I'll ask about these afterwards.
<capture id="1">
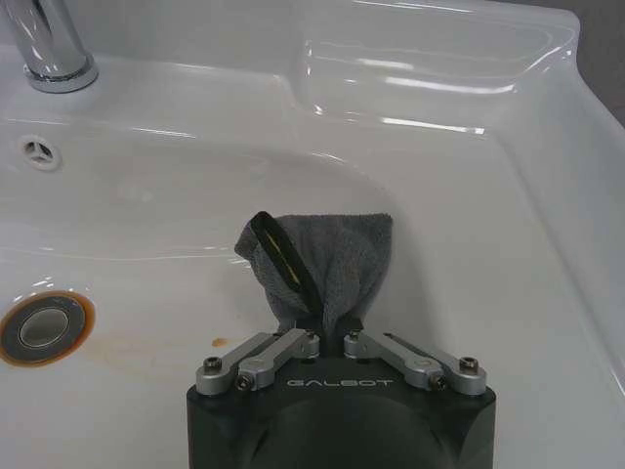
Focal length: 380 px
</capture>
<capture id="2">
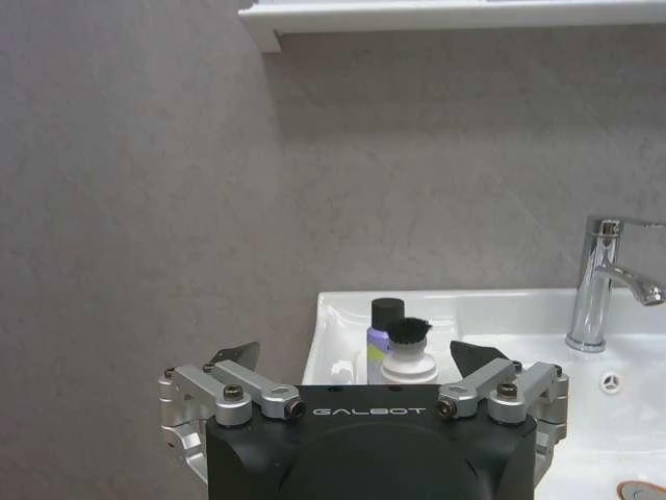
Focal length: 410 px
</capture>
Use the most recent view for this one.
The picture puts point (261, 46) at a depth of 577 mm.
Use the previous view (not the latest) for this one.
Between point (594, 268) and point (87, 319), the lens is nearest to point (594, 268).
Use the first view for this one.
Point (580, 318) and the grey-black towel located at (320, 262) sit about 142 mm from each other.
